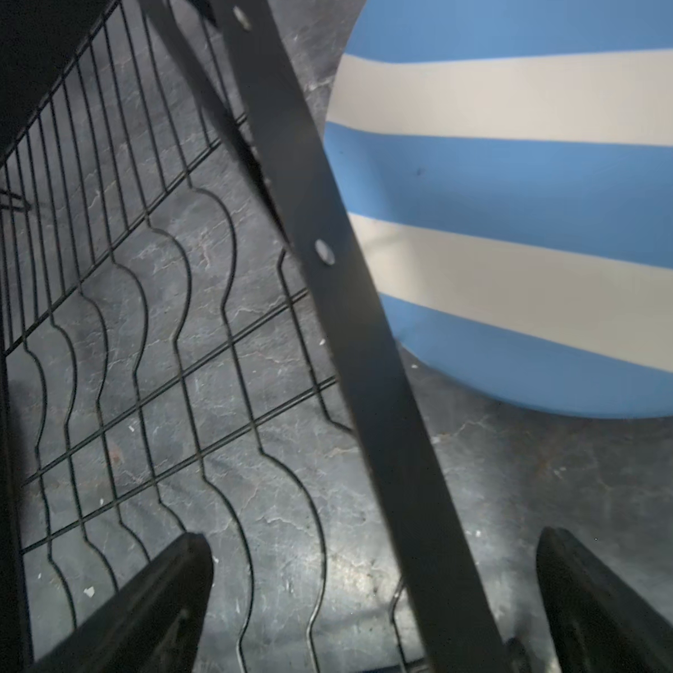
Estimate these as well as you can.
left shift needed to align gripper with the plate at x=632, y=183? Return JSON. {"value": false}
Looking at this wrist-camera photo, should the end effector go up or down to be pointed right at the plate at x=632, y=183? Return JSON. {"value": "up"}
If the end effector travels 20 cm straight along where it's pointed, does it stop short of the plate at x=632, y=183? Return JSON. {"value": false}
